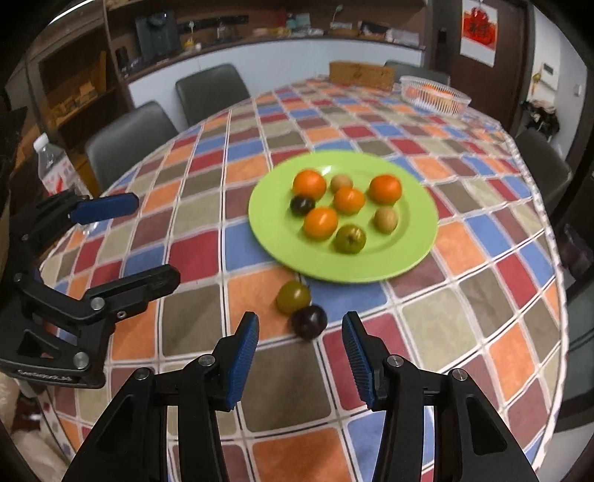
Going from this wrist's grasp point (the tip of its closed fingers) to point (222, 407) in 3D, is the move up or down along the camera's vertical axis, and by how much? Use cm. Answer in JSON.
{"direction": "down", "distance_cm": 1.7}

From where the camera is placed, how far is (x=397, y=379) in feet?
0.23

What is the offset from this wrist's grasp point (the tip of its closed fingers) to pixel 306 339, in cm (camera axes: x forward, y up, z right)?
(5.1, -3.3, 0.4)

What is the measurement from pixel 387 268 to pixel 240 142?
1.234ft

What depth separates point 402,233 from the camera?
8.93 inches

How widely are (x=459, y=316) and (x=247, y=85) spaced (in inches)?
58.71

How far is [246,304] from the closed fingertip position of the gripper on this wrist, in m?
0.09

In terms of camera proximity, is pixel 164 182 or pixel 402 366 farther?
pixel 164 182

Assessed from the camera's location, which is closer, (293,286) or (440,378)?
(440,378)

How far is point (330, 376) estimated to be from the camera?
0.526 ft

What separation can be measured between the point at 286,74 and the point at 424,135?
4.633 feet

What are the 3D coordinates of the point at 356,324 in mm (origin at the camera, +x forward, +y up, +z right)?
(106, -34, 27)

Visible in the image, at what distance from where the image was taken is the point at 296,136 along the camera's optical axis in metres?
0.40

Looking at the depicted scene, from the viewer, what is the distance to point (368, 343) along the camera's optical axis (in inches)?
3.60

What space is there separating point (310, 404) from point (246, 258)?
0.501 feet

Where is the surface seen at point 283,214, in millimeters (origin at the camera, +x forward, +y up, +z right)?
(257, 47, -20)

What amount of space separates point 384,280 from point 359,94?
0.70 metres

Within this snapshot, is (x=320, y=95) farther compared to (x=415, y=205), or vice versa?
(x=320, y=95)

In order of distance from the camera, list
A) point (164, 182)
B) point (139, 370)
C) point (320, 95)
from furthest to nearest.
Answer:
1. point (320, 95)
2. point (164, 182)
3. point (139, 370)

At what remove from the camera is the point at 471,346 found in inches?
6.17

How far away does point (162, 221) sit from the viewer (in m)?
0.28

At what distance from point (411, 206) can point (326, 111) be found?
1.268 feet

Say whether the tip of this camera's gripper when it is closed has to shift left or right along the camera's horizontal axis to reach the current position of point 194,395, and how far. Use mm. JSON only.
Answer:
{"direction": "left", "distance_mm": 35}

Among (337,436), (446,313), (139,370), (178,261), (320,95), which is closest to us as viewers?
(139,370)

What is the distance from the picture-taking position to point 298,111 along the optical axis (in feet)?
1.63

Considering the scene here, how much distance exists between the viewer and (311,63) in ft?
4.62

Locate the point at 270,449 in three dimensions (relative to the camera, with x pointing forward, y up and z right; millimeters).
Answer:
(126, -148, -23)
